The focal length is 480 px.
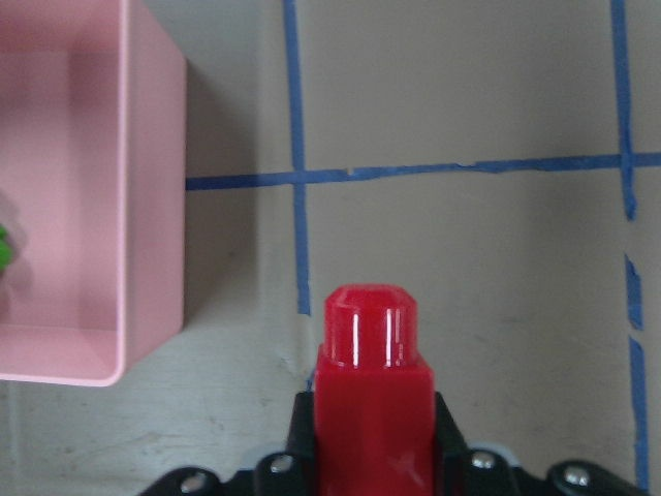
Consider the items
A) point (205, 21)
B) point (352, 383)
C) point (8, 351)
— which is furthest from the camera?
point (205, 21)

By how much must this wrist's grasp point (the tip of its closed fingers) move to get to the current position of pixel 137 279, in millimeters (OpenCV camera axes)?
(-132, -39, 131)

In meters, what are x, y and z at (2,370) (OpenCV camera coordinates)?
(-0.203, 0.076, 0.287)

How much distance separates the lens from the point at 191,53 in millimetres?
374

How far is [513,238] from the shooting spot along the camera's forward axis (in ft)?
1.150

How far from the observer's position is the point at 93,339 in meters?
0.361

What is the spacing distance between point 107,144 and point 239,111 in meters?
0.109

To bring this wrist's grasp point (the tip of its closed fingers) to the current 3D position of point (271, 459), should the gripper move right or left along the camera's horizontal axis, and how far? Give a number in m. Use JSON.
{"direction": "left", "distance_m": 0.026}

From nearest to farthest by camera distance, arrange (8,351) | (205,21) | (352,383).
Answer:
(352,383)
(8,351)
(205,21)

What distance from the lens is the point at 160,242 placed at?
326 millimetres

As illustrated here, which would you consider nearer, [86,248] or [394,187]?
[394,187]

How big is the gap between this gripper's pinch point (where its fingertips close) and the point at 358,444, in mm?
38

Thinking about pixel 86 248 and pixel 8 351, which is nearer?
pixel 8 351

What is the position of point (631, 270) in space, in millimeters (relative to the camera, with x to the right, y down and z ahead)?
(212, 18, 342)

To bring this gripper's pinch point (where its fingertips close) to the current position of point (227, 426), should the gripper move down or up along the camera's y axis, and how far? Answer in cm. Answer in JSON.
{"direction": "down", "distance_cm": 8.3}

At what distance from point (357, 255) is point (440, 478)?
9.62 inches

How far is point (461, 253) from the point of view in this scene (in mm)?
355

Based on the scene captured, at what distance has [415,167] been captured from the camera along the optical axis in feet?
1.173

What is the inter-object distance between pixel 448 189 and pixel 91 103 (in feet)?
0.949

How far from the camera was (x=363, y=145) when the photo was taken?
36.1cm

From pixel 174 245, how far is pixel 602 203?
314mm

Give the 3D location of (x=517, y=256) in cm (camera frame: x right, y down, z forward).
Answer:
(13.3, 0.9, 35.0)

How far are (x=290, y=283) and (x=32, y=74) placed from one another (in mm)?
270

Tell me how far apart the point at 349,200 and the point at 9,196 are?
280 millimetres

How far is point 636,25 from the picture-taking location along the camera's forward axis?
33.9 centimetres

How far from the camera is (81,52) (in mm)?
380

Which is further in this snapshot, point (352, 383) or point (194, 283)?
point (194, 283)
